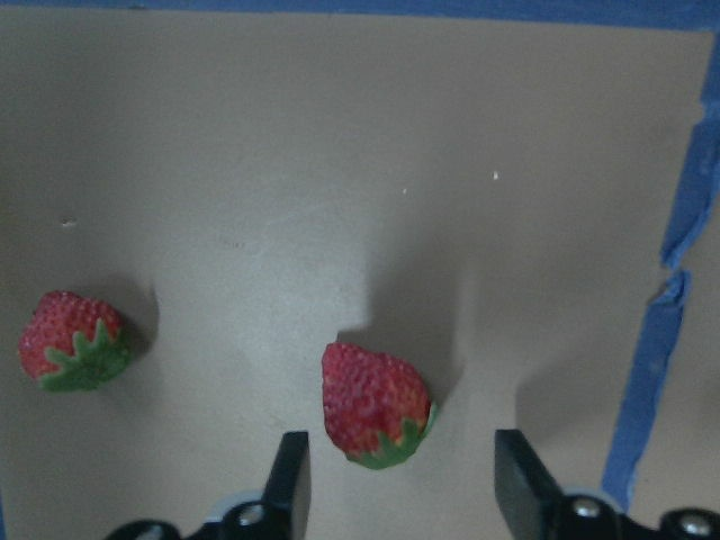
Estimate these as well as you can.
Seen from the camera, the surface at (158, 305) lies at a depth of 18cm.
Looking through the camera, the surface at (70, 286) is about 18cm away.
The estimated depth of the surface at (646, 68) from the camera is 13cm.
